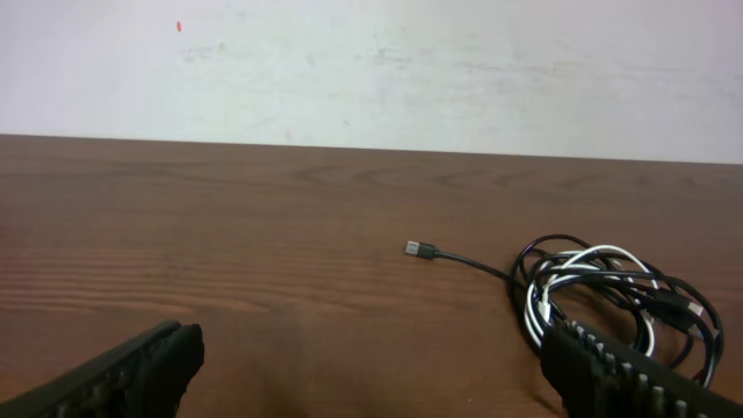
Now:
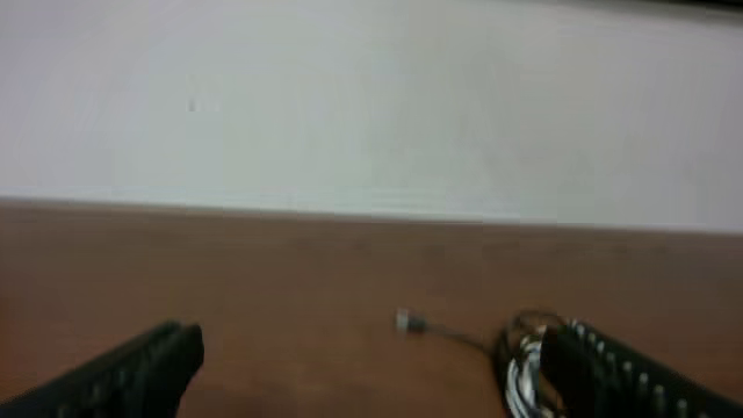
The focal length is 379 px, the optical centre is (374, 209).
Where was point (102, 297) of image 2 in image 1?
[97, 226]
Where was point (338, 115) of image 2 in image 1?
[339, 35]
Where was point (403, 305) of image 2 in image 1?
[412, 236]
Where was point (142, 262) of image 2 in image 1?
[137, 194]
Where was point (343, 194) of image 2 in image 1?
[346, 125]
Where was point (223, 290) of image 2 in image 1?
[223, 219]
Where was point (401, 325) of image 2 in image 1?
[410, 252]
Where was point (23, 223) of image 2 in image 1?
[12, 157]
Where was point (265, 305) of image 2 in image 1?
[267, 233]
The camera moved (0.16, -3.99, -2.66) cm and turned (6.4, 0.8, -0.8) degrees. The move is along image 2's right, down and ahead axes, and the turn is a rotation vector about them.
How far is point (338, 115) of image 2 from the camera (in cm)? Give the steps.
In image 1: (339, 35)
Lens distortion: small
Corrected for the turn = (339, 35) rotated by (-6.4, -0.8, 0.8) degrees = (337, 83)
Shift in y = 83 - 115 = -32 px
Pixels from centre = 83 - 209 = -126 px
Depth = (focal length * move down - pixels from centre * move ahead) / shift = (379 * (-3.99) - (-126) * (-2.66)) / (-32) = (-1512.21 - 335.16) / (-32) = -1847.37 / (-32) = 57.7 cm
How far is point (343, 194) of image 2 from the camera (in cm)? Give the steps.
In image 1: (346, 125)
Lens distortion: small
Corrected for the turn = (346, 125) rotated by (-6.4, -0.8, 0.8) degrees = (342, 168)
Shift in y = 168 - 194 = -26 px
Pixels from centre = 168 - 209 = -41 px
Depth = (focal length * move down - pixels from centre * move ahead) / shift = (379 * (-3.99) - (-41) * (-2.66)) / (-26) = (-1512.21 - 109.06) / (-26) = -1621.27 / (-26) = 62.4 cm
